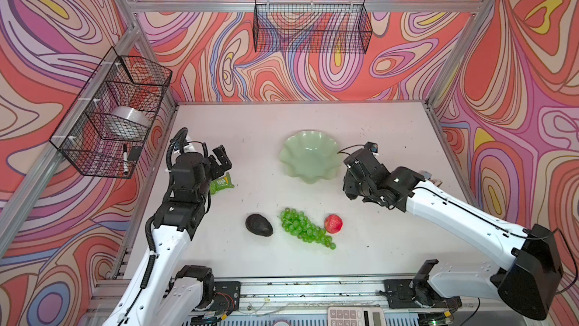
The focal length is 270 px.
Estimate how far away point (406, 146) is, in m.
1.094
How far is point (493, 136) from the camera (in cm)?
89.9
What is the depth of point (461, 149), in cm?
107.1
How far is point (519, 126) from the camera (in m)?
0.788
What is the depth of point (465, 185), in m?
1.033
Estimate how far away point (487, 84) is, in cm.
91.7
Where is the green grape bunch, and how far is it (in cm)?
(295, 222), 82.7 cm
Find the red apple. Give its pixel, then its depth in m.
(333, 223), 0.834 m
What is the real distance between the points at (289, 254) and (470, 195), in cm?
71.3
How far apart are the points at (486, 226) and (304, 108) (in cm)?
90.2
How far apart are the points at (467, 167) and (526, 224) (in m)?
0.293
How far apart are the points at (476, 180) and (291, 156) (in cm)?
68.1
